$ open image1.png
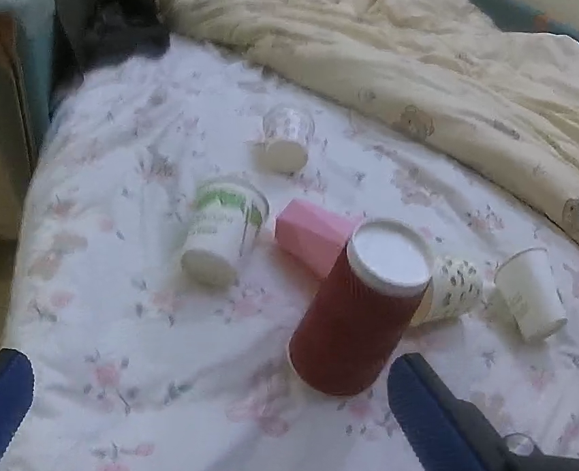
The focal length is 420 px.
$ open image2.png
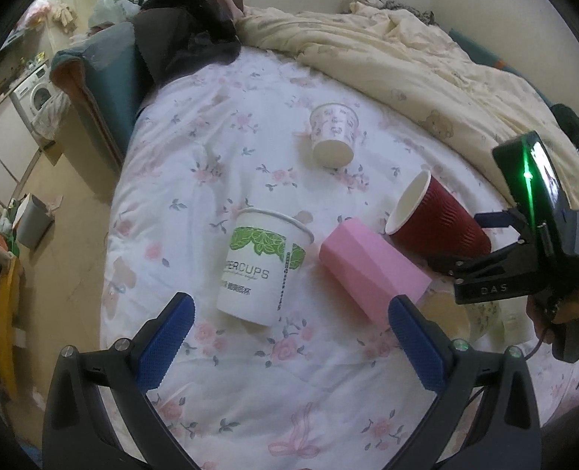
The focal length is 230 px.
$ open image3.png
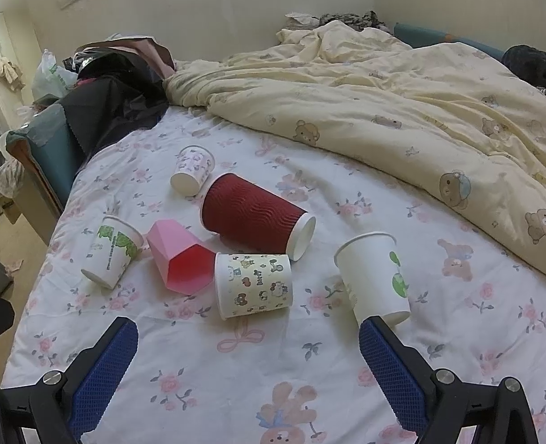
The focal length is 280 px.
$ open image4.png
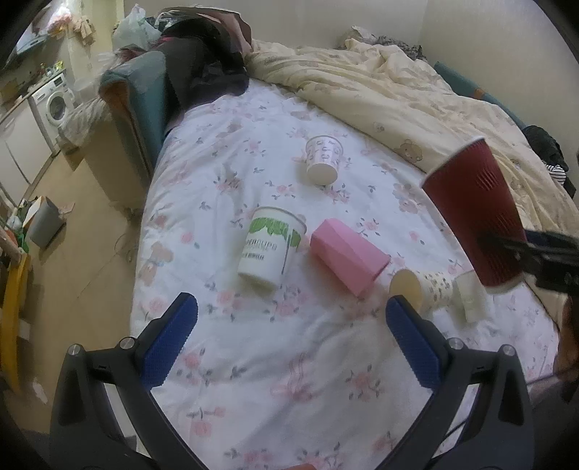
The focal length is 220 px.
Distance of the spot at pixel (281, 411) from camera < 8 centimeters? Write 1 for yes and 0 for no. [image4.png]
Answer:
0
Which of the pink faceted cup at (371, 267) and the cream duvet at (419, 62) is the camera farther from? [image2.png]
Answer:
The cream duvet sits farther back.
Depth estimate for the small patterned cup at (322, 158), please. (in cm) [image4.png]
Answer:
It's roughly 35.0 centimeters from the lens.
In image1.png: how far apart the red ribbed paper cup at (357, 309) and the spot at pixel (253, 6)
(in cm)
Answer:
My estimate is 79.3 centimeters.
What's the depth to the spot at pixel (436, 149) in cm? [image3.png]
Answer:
That's 35.9 centimeters.
